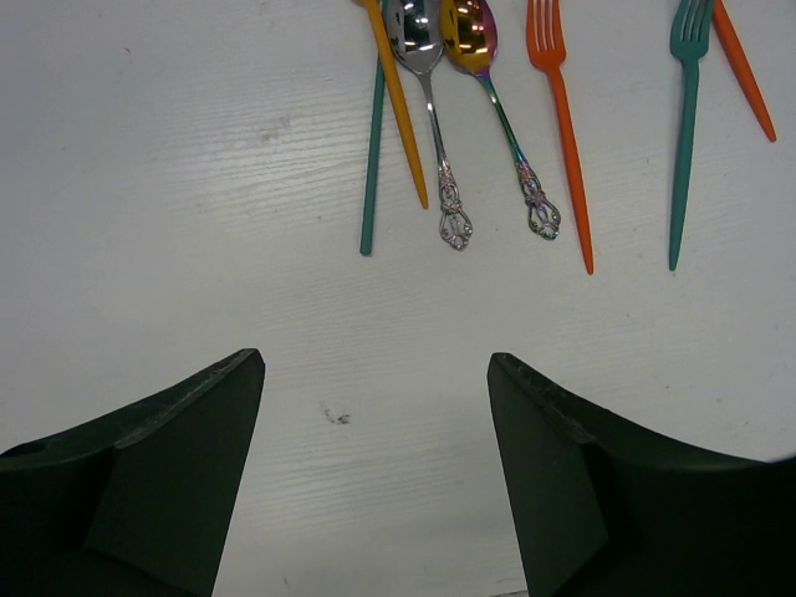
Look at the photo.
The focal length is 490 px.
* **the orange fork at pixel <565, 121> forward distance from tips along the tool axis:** 20 centimeters
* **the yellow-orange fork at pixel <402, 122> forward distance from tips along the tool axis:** 19 centimeters
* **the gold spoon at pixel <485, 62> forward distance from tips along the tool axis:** 22 centimeters
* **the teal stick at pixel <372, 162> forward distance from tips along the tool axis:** 18 centimeters
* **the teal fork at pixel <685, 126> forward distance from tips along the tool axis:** 20 centimeters
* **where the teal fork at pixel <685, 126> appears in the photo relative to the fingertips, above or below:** above
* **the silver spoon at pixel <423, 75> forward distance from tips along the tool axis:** 22 centimeters
